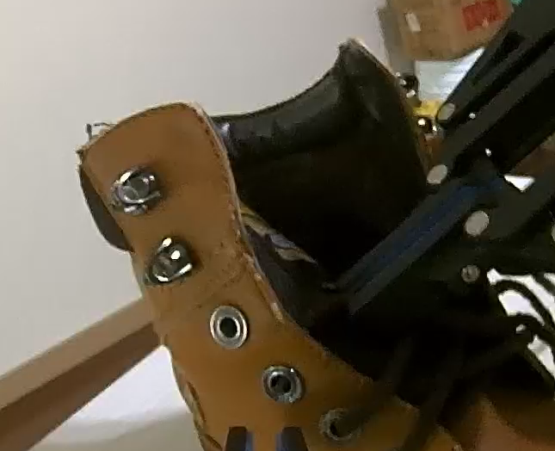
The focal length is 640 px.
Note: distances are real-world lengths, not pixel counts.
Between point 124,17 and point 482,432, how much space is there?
149.2 cm

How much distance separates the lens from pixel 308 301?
0.587 ft

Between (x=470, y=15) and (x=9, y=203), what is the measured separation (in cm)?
143.0

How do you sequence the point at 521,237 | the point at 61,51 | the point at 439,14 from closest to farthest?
the point at 521,237 < the point at 61,51 < the point at 439,14

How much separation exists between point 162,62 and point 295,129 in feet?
4.70

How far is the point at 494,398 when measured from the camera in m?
0.17

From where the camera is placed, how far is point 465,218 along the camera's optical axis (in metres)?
0.16

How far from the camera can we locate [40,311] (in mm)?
1497

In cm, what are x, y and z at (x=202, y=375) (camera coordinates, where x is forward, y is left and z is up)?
(16.8, 2.0, -4.0)

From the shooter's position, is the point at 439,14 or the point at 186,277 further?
the point at 439,14

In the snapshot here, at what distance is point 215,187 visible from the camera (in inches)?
6.15

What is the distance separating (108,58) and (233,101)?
0.38 m

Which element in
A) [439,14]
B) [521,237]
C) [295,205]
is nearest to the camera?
[521,237]

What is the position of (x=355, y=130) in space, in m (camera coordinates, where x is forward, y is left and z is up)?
(0.211, -0.026, 0.032)

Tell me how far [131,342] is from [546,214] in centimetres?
157.3

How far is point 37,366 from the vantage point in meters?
1.51

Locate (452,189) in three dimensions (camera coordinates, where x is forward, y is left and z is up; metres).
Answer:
(0.167, -0.046, 0.010)

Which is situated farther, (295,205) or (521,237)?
(295,205)

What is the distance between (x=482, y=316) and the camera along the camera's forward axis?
172mm

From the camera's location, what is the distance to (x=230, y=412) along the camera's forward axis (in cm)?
16.8

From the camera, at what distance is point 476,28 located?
1.89 m

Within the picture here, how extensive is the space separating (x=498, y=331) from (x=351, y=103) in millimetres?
87
